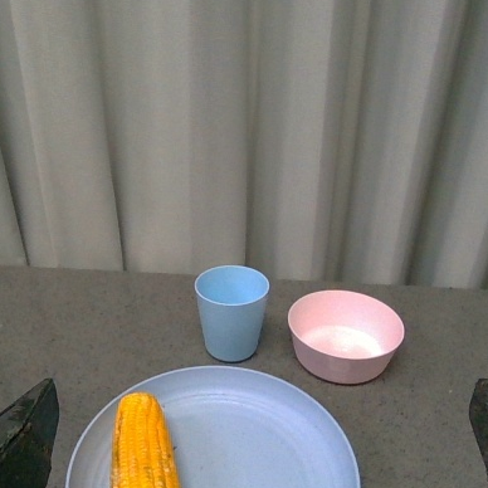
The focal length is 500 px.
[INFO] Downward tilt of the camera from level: 27°
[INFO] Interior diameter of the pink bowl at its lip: 108 mm
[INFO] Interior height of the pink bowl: 42 mm
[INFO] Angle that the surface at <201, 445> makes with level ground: 1°
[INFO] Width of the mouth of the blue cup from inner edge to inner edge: 74 mm
